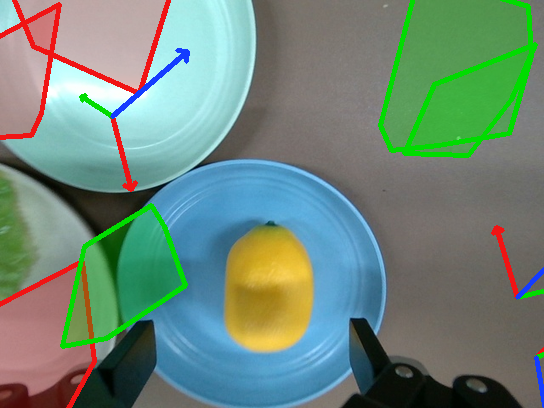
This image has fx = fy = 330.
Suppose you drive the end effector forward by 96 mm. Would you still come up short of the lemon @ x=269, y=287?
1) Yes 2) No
2) No
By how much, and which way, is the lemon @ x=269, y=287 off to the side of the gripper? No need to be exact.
right by 9 mm
